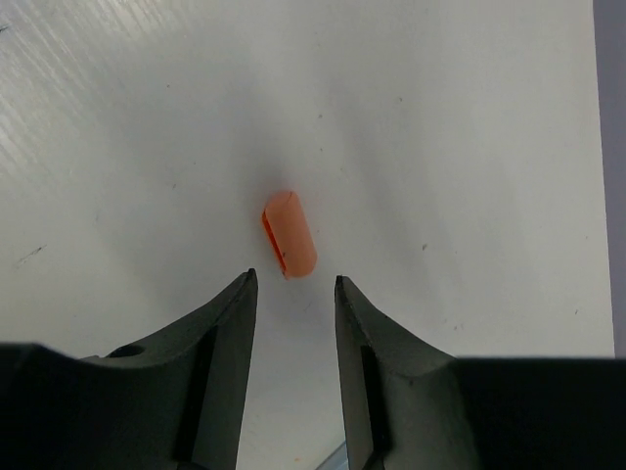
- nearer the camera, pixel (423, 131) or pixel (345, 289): pixel (345, 289)
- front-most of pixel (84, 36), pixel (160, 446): pixel (160, 446)
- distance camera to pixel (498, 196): 24.4 cm
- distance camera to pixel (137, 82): 15.6 cm
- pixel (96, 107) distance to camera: 15.4 cm
